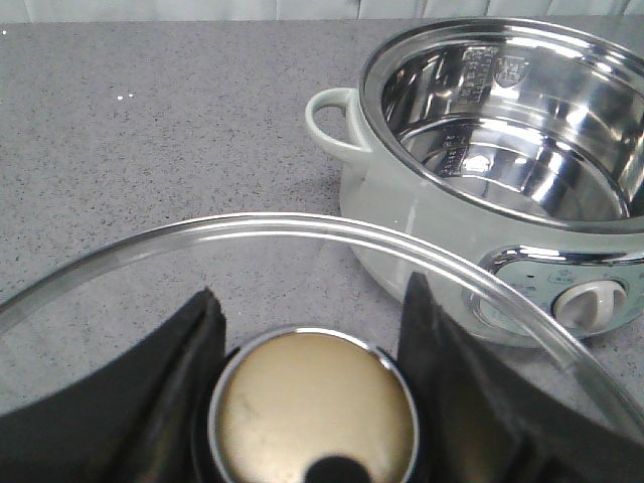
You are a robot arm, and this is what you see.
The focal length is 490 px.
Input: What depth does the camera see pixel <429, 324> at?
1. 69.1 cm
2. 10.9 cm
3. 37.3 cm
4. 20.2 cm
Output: 2
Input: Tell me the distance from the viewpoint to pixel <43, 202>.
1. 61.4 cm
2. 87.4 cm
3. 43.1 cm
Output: 3
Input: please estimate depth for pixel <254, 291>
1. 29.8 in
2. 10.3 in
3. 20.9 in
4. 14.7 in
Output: 4
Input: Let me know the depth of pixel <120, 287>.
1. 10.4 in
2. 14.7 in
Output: 2
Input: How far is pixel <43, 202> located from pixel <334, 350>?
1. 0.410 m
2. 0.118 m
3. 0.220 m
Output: 1
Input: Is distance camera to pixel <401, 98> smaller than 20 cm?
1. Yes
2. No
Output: 2
